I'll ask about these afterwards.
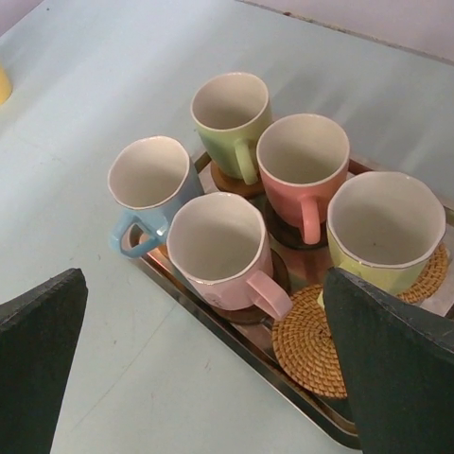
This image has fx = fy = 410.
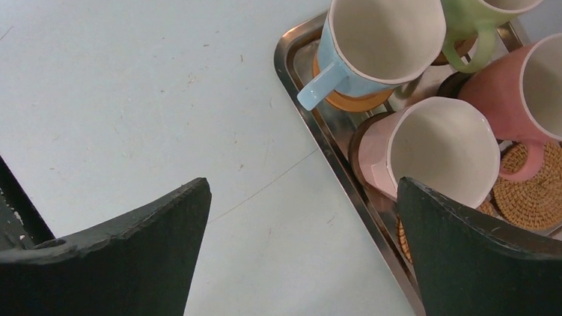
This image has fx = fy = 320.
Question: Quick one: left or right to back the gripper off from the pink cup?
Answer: Left

